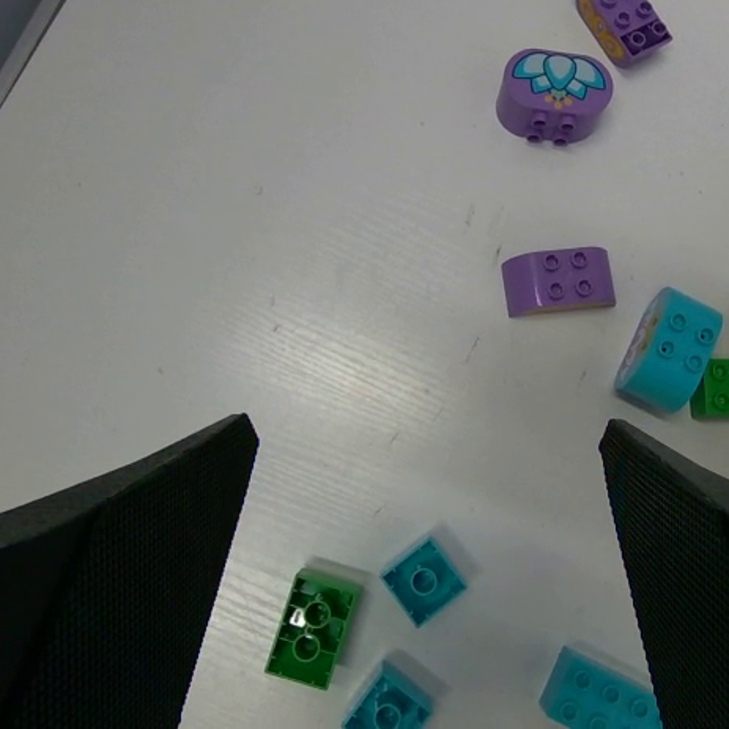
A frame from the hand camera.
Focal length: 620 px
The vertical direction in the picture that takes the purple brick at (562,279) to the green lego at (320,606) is down.
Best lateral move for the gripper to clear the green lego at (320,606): right.
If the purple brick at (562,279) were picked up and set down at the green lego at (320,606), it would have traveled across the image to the left.
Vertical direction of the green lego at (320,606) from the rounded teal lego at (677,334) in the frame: down
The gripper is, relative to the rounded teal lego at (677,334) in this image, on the left.
